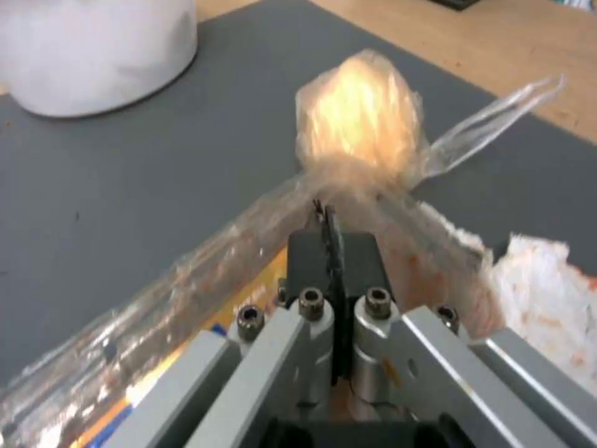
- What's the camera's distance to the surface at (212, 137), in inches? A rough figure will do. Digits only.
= 10
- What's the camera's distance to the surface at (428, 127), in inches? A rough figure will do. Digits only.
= 10
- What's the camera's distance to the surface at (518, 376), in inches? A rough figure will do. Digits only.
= 3
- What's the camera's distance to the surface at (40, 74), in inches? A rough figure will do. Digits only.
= 10
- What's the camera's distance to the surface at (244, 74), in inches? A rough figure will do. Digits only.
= 12
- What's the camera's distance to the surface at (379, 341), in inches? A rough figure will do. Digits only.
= 3
